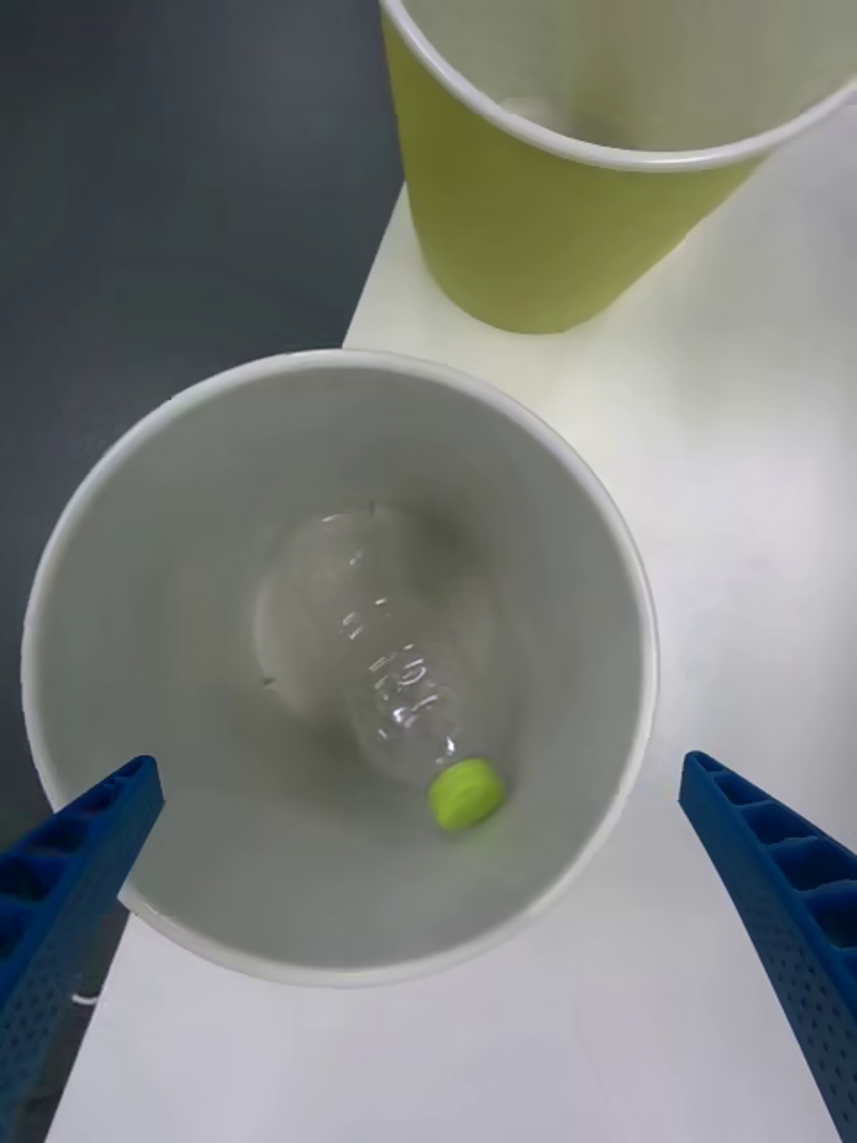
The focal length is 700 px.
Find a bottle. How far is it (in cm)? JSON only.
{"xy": [397, 681], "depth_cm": 45.2}
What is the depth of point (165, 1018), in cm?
45.1
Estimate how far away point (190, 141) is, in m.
0.468
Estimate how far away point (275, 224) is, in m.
0.466
